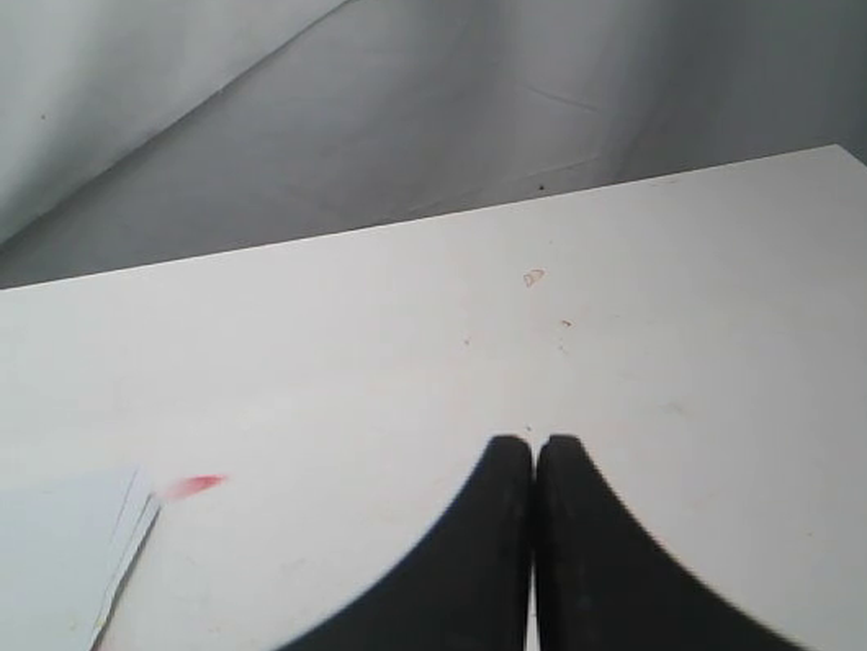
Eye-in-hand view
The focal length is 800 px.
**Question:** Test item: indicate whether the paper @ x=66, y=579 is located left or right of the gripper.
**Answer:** Left

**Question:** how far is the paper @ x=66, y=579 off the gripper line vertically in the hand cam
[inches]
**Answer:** Down by 6.8 inches

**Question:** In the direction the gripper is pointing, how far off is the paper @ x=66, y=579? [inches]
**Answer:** Around 8.2 inches

